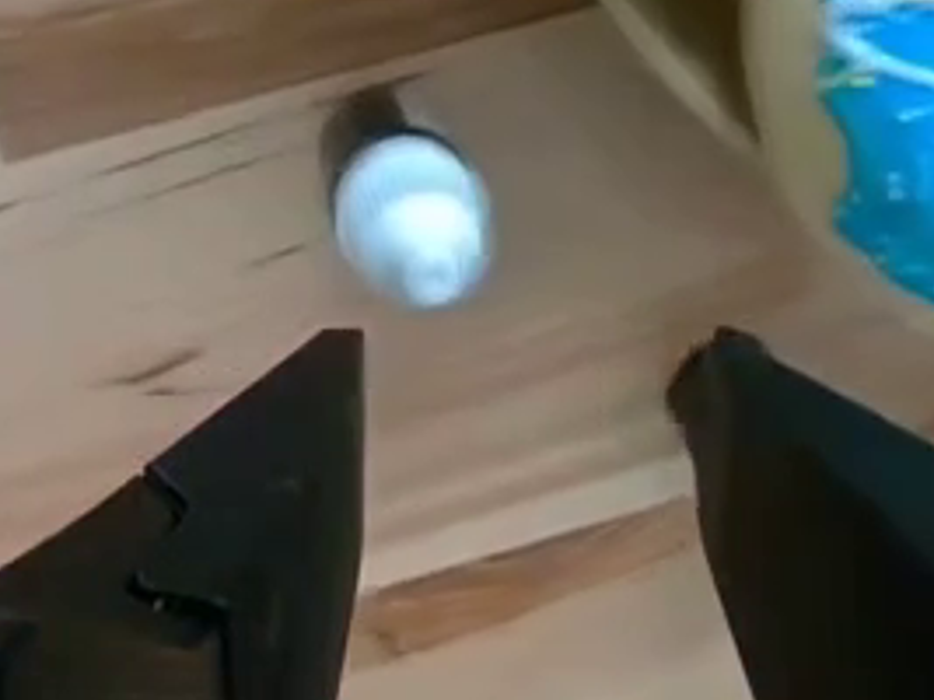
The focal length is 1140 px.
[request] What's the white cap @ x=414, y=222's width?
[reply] 1.8 centimeters
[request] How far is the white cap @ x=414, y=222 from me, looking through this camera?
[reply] 12.6 centimeters
